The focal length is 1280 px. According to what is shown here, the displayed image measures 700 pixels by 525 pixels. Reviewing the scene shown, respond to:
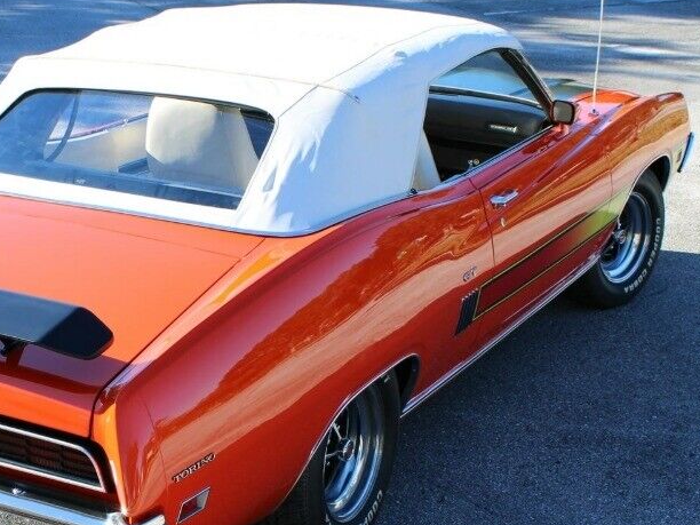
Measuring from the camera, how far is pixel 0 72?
38.3 ft

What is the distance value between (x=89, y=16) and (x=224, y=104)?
1133 centimetres

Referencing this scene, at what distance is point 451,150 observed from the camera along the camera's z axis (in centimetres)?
544

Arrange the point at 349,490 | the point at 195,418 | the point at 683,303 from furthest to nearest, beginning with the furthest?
the point at 683,303, the point at 349,490, the point at 195,418

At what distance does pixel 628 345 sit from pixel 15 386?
11.5ft

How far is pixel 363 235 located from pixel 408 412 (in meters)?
0.76

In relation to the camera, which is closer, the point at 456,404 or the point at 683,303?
the point at 456,404

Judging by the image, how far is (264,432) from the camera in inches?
134

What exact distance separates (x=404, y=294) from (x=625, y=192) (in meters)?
2.17

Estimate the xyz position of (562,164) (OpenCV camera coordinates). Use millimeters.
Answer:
(831, -386, 5250)

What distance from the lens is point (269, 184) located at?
3962mm

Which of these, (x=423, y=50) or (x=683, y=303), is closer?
(x=423, y=50)

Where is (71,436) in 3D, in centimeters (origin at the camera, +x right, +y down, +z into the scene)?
(-67, 42, 303)

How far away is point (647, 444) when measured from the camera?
499 centimetres

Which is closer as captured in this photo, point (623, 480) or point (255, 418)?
point (255, 418)

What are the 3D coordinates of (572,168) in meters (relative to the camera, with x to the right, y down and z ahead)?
(0.88, -0.37, 5.32)

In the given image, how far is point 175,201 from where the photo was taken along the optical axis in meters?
4.04

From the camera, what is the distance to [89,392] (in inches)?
120

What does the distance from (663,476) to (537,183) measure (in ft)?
3.86

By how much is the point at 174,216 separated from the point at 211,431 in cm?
97

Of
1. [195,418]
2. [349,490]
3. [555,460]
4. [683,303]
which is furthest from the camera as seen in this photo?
[683,303]

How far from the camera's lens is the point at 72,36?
44.7 ft

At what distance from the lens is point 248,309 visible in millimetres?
3435
